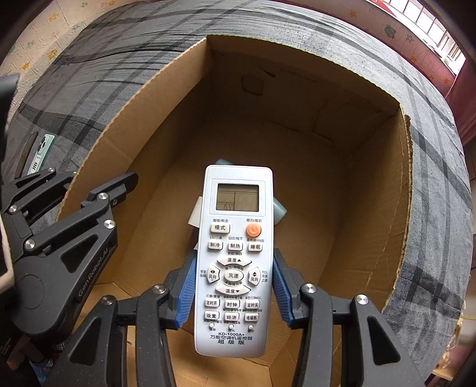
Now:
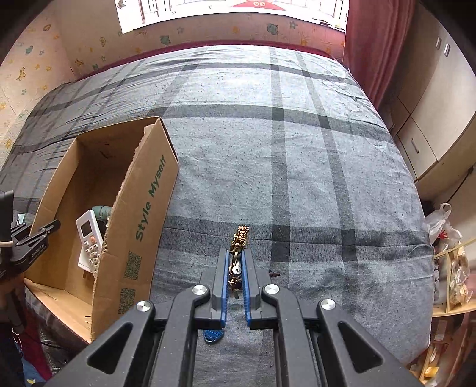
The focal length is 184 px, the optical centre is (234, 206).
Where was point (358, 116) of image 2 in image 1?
[460, 174]
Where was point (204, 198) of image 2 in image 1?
hidden
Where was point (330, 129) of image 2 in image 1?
[447, 180]
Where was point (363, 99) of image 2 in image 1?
[462, 155]
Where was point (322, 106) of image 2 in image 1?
[443, 150]
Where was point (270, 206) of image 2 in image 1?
[418, 247]
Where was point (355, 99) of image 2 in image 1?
[459, 153]
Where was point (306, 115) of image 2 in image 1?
[437, 155]
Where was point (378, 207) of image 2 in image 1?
[454, 269]
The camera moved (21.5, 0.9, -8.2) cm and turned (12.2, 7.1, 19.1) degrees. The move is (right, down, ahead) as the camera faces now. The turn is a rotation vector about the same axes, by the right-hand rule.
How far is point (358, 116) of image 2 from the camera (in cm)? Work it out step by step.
Same point in image 1: (460, 174)
Lens distortion: too large to triangulate
Depth: about 38.1 cm
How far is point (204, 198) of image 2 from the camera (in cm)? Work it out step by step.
Same point in image 1: hidden, so can't triangulate
Depth: about 28.8 cm
